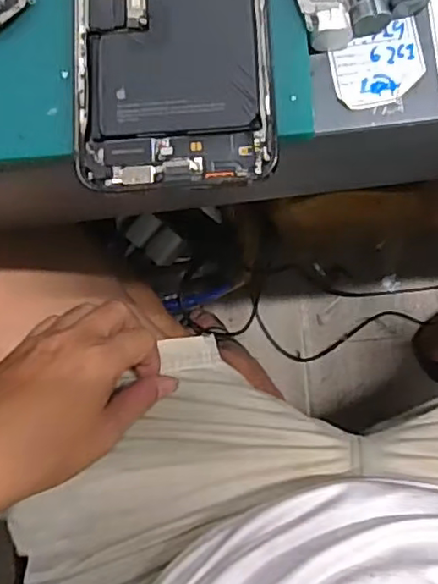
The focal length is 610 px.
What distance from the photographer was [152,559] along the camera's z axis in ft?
1.495

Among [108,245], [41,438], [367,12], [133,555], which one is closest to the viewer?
[367,12]

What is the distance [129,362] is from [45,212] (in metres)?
0.132

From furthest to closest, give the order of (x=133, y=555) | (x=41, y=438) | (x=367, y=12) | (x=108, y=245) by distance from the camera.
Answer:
(x=108, y=245), (x=133, y=555), (x=41, y=438), (x=367, y=12)

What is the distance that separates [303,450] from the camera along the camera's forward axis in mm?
477

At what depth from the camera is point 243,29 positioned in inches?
8.98

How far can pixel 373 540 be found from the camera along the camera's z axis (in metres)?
0.368

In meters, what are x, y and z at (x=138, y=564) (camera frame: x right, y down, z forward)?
(-0.050, 0.178, 0.456)

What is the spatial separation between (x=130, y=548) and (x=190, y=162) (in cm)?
31.6

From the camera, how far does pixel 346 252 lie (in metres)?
0.945

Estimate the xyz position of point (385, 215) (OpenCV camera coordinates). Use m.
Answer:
(0.255, -0.117, 0.898)

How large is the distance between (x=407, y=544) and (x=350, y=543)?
0.110 feet

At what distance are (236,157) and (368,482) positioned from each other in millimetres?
265

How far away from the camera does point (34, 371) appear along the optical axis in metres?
0.396

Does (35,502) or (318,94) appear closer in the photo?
(318,94)

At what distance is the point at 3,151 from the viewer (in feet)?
0.816

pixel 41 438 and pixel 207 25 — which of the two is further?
pixel 41 438

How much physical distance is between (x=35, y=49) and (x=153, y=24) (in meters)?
0.050

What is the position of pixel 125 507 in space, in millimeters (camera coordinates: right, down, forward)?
(-60, 143, 462)

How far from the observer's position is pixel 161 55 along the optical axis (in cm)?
23.3

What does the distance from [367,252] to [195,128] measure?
29.71 inches

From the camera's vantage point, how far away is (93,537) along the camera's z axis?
1.507 ft

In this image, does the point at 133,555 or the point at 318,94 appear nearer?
the point at 318,94
